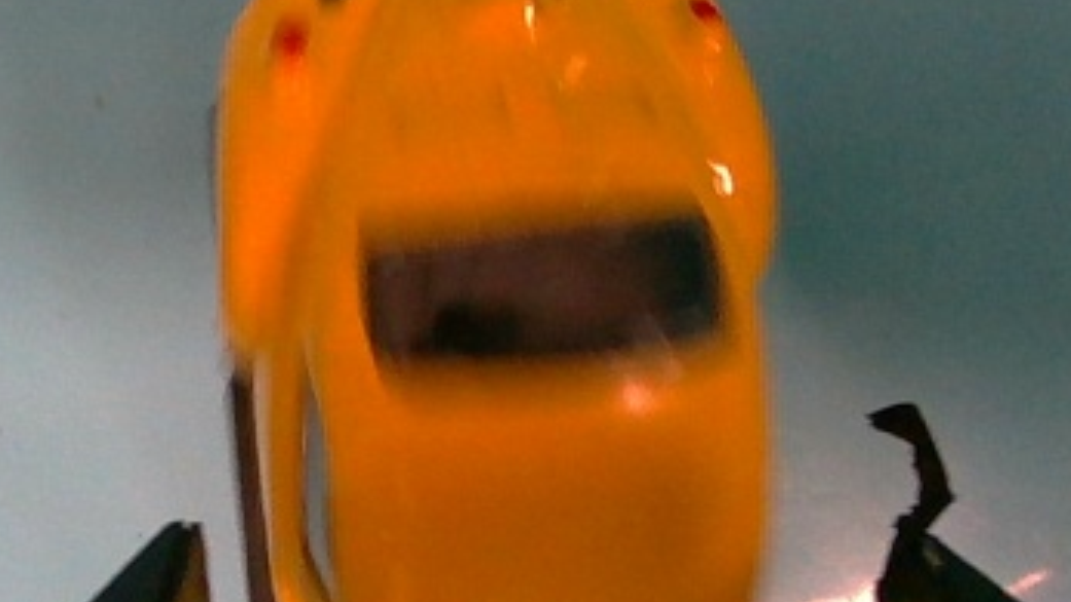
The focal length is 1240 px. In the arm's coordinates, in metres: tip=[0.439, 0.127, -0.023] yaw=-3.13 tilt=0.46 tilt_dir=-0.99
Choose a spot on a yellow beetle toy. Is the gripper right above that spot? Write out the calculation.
Yellow beetle toy: pixel (501, 409)
Going straight down, the gripper lands at: (514, 530)
Offset right in the picture ≈ 0.001 m
Offset up in the picture ≈ 0.015 m
Picture right, in the arm's axes = (cos(yaw), sin(yaw)) = (cos(-3.13), sin(-3.13)) = (-1.000, -0.012)
Picture up, in the arm's axes = (-sin(yaw), cos(yaw)) = (0.012, -1.000)
Move = offset right * picture right + offset up * picture up = 0.001 * (-1.000, -0.012) + 0.015 * (0.012, -1.000) = (-0.001, -0.015) m
Goal = tip + move = (0.439, 0.127) + (-0.001, -0.015) = (0.438, 0.112) m
Distance to move = sqrt((-0.001)^2 + (-0.015)^2) = 0.015 m
Lined up (within 0.02 m)? 0.015 < 0.02, so yes
